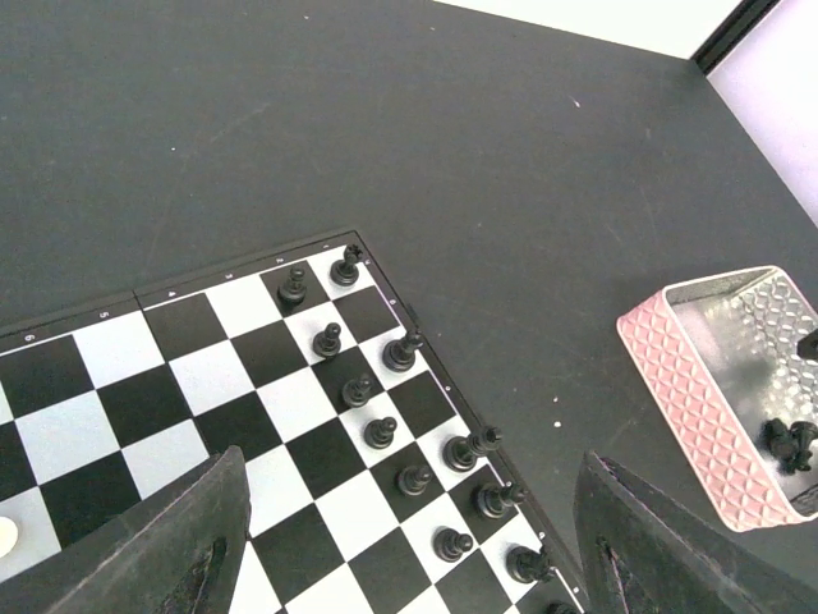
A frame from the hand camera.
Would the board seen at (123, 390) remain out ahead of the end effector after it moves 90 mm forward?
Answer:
yes
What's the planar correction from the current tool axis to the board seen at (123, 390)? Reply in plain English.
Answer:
Shift 138 mm left and 64 mm down.
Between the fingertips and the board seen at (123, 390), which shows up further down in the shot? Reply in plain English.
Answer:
The fingertips are further down in the shot.
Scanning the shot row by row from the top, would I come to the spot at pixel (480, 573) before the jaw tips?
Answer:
No.
